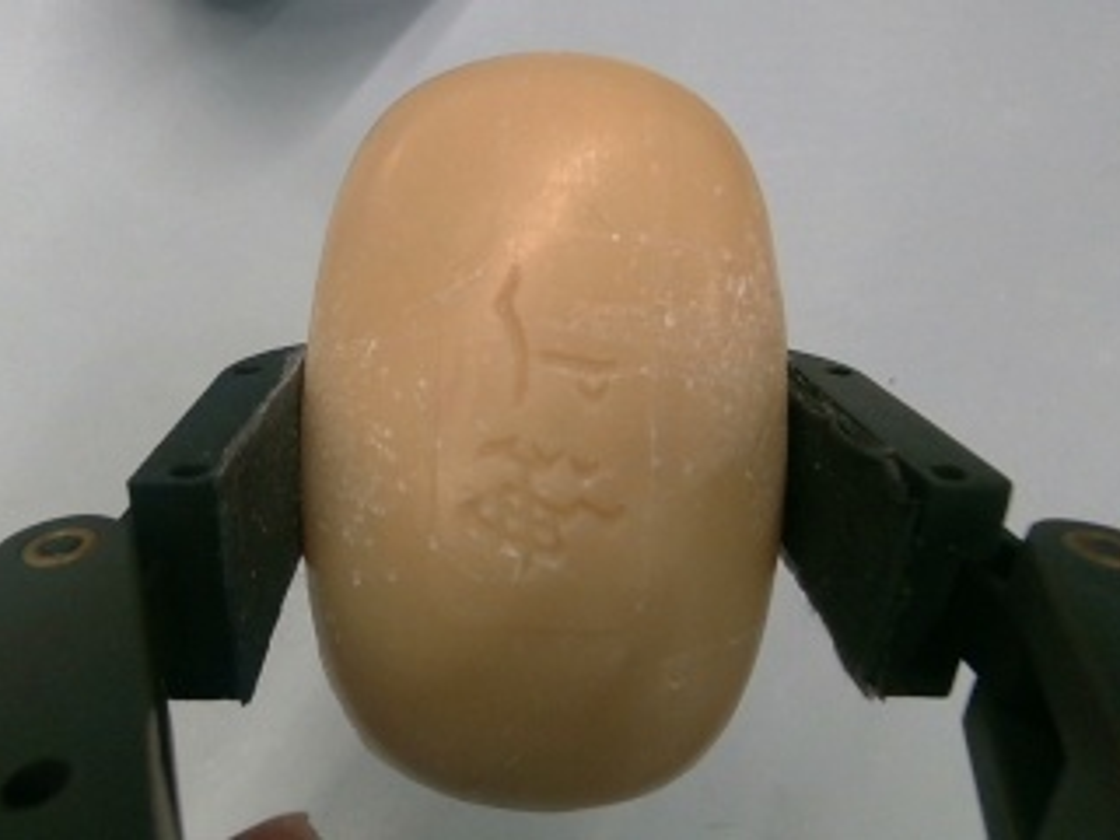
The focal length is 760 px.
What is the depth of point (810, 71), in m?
0.21
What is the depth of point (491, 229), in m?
0.08
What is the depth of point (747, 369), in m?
0.08
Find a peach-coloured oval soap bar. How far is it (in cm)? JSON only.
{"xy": [544, 407], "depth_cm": 7.3}
